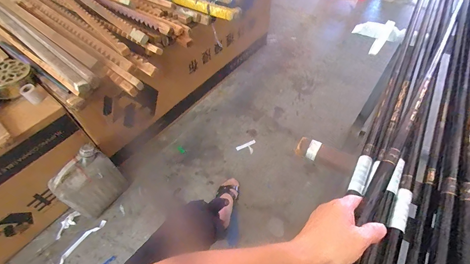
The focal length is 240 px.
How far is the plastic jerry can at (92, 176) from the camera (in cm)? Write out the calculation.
Edge pixels: (108, 157), (64, 204)
True size ≈ 24.4 cm
Size in the image = √((108 - 64)² + (204 - 157)²) = 64 px
Depth = focal length · true size / size in the image = 240 · 24.4 / 64 = 91.5 cm
